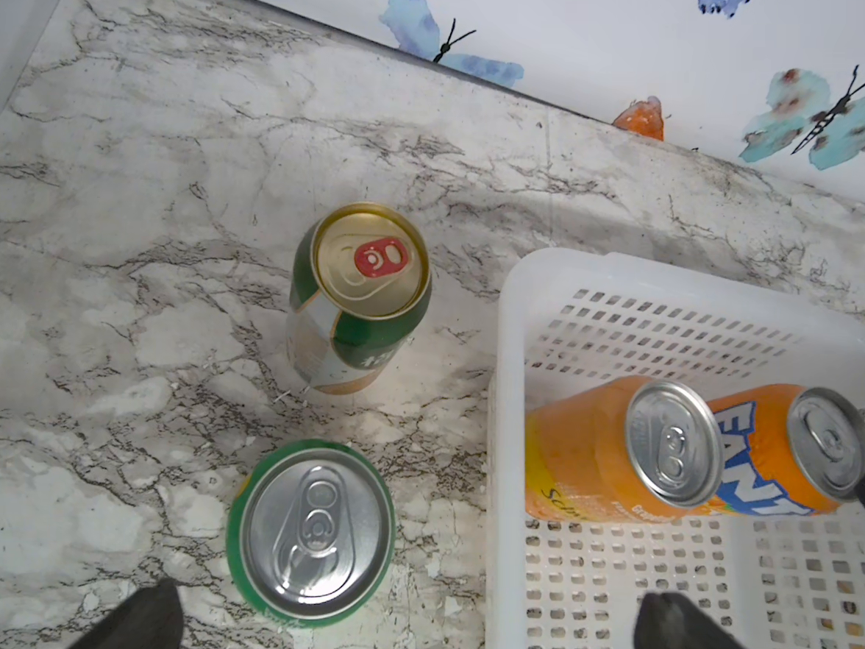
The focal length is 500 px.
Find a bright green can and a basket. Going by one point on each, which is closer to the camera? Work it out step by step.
Bright green can: at (314, 510), depth ≈ 17.9 cm
Basket: at (809, 589), depth ≈ 30.3 cm
Compare the depths: 17.9 < 30.3
Closer to the camera: bright green can
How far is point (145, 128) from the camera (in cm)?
32.8
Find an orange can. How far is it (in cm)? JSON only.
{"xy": [623, 445], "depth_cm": 21.4}
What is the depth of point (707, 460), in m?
0.224
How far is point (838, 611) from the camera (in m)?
0.287
